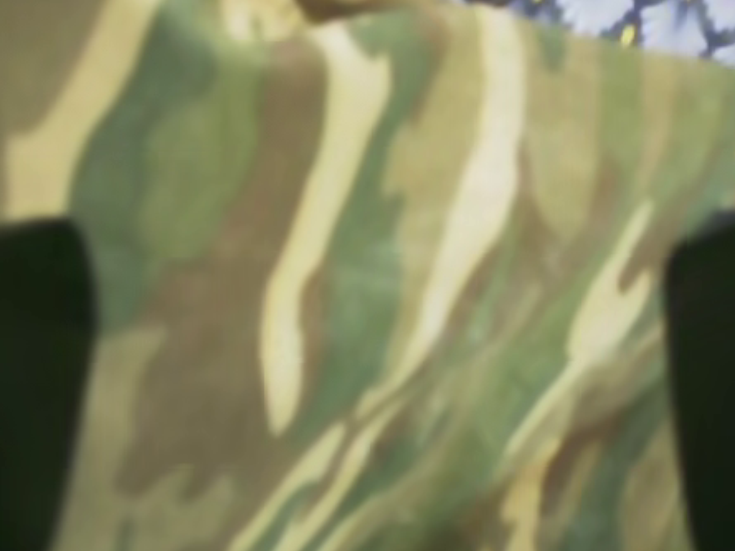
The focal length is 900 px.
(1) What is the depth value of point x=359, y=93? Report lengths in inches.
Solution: About 5.5in
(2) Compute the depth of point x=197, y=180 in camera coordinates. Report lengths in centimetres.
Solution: About 12.8cm
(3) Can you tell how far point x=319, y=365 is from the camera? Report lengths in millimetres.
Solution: About 145mm
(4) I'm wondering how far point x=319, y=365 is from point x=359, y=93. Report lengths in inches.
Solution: About 1.7in
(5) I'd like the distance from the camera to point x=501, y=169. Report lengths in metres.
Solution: About 0.163m
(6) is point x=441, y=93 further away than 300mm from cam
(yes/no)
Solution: No
